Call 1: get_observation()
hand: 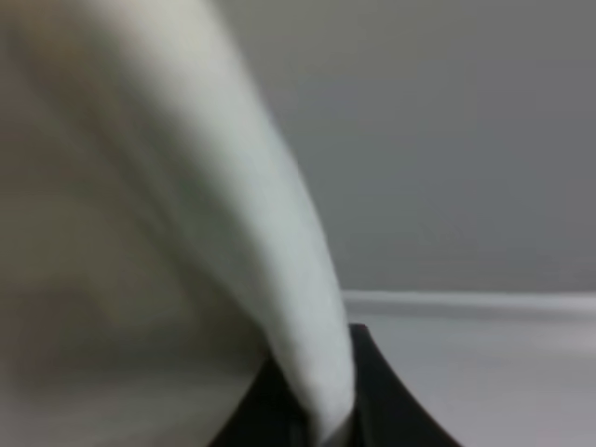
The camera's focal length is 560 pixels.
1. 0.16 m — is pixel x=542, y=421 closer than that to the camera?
yes
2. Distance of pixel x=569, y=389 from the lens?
0.096 m
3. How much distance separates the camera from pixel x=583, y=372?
0.095 m
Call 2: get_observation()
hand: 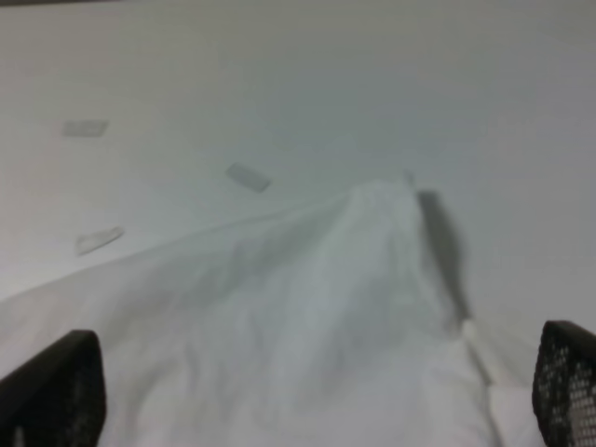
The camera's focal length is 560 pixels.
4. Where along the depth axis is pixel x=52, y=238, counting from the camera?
0.370 m
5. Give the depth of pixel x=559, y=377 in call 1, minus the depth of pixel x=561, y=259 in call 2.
-0.227 m
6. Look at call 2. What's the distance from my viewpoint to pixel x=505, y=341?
0.310 m
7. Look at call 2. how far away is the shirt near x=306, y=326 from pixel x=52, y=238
0.178 m
